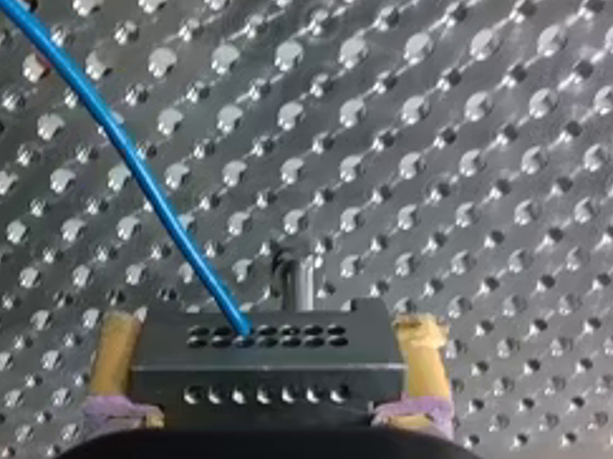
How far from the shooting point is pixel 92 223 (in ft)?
0.872

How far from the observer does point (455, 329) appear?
0.293 m

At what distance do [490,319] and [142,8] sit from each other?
0.168 metres

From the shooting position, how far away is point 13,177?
25.9cm

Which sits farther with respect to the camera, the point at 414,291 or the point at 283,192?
the point at 414,291

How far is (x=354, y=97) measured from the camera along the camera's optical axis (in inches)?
9.60

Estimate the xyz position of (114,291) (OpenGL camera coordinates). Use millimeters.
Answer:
(-72, -23, -281)

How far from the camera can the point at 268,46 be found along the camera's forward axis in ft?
0.769

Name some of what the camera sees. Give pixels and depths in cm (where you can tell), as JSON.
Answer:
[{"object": "perforated tabletop", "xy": [541, 97], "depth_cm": 24.8}, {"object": "dark block connector", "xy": [266, 366]}, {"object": "thin blue cable", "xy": [102, 122]}]

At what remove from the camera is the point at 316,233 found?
0.271 m

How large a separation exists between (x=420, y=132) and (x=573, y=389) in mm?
133

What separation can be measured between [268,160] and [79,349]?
0.112 m

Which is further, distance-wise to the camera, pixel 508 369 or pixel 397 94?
pixel 508 369

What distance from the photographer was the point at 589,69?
24.3 centimetres

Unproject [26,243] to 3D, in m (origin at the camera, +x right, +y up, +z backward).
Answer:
(-0.101, -0.005, -0.270)

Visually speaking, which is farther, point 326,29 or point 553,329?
point 553,329

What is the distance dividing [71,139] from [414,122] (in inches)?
4.46

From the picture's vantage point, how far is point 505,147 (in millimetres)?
255
